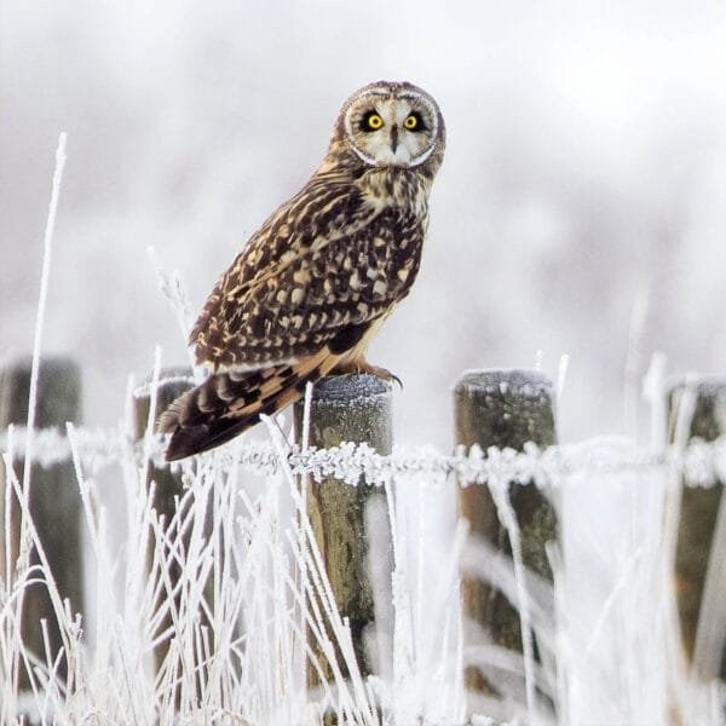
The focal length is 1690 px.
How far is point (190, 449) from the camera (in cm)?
134.9
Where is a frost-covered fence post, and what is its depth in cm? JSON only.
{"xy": [536, 519], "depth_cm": 123.1}
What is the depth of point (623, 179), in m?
1.558
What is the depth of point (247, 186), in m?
1.536
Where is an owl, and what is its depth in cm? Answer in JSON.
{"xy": [315, 270], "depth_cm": 146.6}
